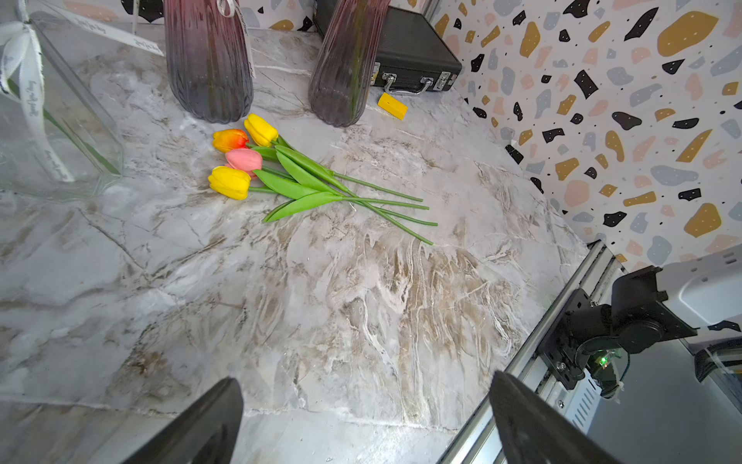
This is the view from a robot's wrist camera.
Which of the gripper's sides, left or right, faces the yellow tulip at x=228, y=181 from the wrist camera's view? Left.
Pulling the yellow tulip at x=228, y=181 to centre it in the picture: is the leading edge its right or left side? Right.
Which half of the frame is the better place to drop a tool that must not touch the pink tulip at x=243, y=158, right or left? Right.
